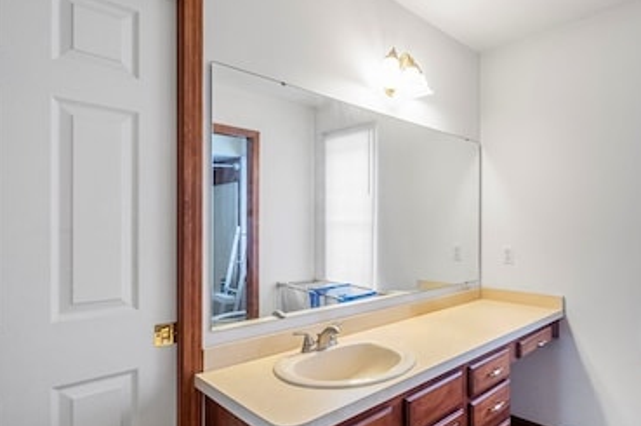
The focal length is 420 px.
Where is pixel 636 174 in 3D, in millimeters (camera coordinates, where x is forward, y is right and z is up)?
(1874, 1654, 204)

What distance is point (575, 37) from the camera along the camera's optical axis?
215cm

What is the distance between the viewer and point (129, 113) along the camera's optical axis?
1.50 meters

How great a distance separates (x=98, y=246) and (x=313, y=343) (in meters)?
0.80

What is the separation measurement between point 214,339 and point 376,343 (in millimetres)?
639

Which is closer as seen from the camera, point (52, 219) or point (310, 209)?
point (52, 219)

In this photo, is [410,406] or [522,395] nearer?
[410,406]

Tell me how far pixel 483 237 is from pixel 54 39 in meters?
2.31

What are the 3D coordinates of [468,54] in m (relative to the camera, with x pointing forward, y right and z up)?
(2.64, 1.00, 1.05)

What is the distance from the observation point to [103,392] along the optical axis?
144 cm

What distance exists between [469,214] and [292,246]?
4.45 ft

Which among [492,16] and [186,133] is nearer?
[186,133]

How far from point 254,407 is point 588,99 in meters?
2.23

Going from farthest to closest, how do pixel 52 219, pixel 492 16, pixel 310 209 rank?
1. pixel 492 16
2. pixel 310 209
3. pixel 52 219

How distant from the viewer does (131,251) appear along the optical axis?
1.50 metres

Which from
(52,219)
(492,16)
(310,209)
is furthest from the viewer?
(492,16)

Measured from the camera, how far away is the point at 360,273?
6.68ft

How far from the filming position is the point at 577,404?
2.11 metres

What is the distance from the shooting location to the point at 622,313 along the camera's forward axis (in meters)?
1.92

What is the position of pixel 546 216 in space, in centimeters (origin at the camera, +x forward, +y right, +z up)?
(227, 136, -2)

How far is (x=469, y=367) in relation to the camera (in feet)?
5.36

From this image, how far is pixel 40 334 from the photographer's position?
4.45 feet

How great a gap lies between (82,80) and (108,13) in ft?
0.77
